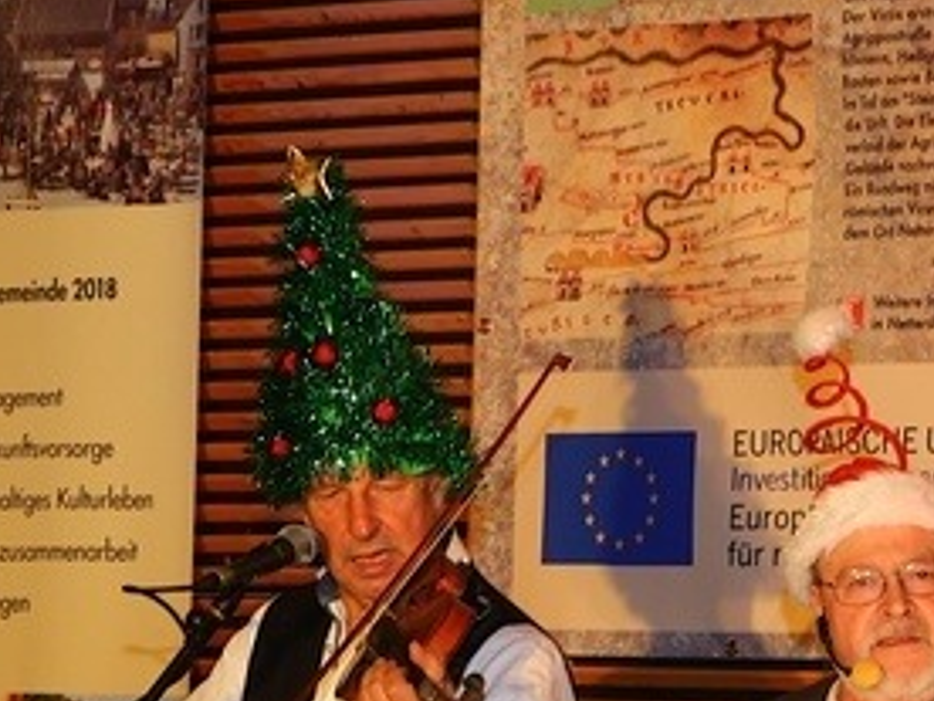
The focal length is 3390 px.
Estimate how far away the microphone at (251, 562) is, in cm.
508.2
